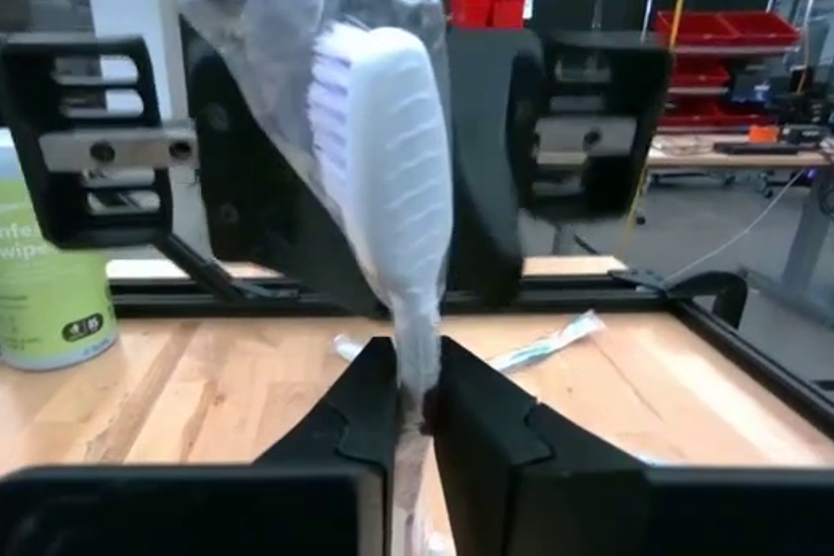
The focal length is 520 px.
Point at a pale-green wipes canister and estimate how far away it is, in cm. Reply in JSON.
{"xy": [45, 282], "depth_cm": 45.5}
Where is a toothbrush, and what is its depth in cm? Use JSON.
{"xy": [375, 102], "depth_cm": 6.7}
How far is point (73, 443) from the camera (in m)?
0.390
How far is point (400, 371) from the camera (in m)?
0.087
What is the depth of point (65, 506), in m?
0.035
